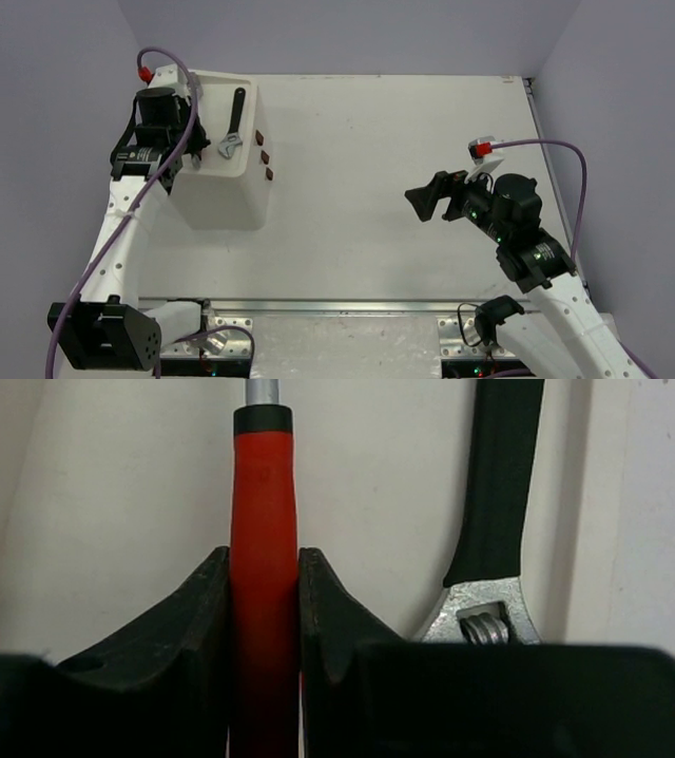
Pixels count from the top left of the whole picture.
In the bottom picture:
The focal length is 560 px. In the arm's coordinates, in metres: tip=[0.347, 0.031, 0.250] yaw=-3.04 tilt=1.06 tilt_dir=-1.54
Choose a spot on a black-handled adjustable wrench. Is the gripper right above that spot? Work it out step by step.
Black-handled adjustable wrench: at (511, 392)
Going straight down, the gripper lands at: (266, 559)
Gap right in the image ≈ 0.082 m
Gap up in the image ≈ 0.056 m
Image right, in the arm's axes = (cos(yaw), sin(yaw)) = (cos(-3.04), sin(-3.04)) = (-0.995, -0.101)
Image up, in the arm's axes = (-sin(yaw), cos(yaw)) = (0.101, -0.995)
Move = gap right × image right + gap up × image up = 0.082 × (-0.995, -0.101) + 0.056 × (0.101, -0.995) = (-0.076, -0.064) m
Goal = tip + move = (0.347, 0.031) + (-0.076, -0.064) = (0.271, -0.033) m
Distance to move = √((-0.076)² + (-0.064)²) = 0.099 m
Lined up (within 0.02 m)? 0.099 ≥ 0.02, so no
